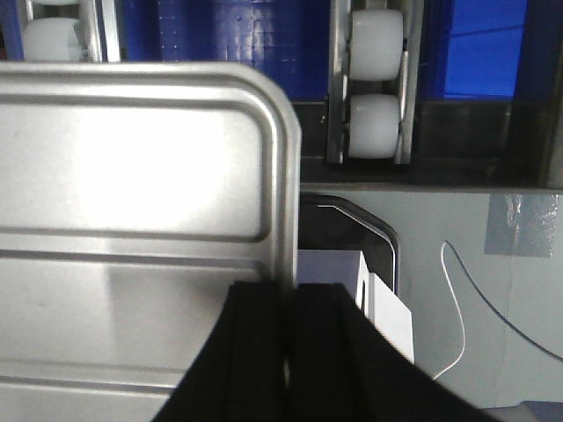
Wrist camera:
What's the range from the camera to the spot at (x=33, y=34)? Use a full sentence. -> From the viewpoint of this photo, the spot at (x=33, y=34) is 22.0 cm away.
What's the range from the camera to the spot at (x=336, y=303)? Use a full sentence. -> From the viewpoint of this photo, the spot at (x=336, y=303) is 10.1 cm away.
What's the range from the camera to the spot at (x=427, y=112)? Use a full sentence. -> From the viewpoint of this photo, the spot at (x=427, y=112) is 24.2 cm away.
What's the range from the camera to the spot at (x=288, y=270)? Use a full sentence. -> From the viewpoint of this photo, the spot at (x=288, y=270) is 11.8 cm away.
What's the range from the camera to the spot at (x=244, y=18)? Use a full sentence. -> From the viewpoint of this photo, the spot at (x=244, y=18) is 64.1 cm away.
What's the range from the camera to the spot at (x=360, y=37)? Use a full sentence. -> From the viewpoint of this photo, the spot at (x=360, y=37) is 21.2 cm away.
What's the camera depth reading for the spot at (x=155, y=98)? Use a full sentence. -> The camera is separated from the spot at (x=155, y=98) by 11.6 cm.
